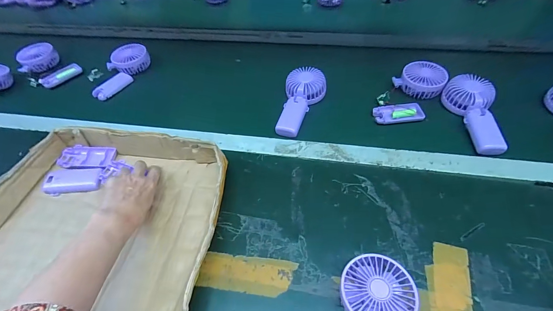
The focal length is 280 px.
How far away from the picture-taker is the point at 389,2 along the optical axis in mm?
934

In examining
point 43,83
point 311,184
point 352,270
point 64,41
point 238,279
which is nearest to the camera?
point 352,270

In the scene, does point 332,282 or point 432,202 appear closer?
point 332,282

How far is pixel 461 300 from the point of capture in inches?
14.07

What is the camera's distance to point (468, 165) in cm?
47.4

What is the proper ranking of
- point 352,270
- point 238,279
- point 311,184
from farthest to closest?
1. point 311,184
2. point 238,279
3. point 352,270

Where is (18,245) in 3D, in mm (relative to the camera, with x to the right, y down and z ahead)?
(-408, 142, 441)

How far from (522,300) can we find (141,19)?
1416mm

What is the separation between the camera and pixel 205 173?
1.619ft

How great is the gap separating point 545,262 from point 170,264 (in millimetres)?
518

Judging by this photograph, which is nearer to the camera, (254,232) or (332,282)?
(332,282)

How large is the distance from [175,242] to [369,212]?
0.303 metres

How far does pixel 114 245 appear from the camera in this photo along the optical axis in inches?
13.36

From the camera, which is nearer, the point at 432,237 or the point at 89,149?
the point at 432,237

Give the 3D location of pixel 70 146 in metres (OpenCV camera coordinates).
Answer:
(-0.412, -0.018, 0.556)

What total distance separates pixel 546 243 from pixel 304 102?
0.443 m

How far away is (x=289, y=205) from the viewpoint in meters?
0.455

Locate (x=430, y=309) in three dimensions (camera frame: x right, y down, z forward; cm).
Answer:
(19.6, 19.6, 35.4)

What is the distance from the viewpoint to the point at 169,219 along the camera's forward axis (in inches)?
17.50

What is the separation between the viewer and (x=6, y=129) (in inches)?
24.71

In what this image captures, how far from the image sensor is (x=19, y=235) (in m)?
0.447

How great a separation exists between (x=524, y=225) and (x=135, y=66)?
876mm

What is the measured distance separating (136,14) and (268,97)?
0.738 meters
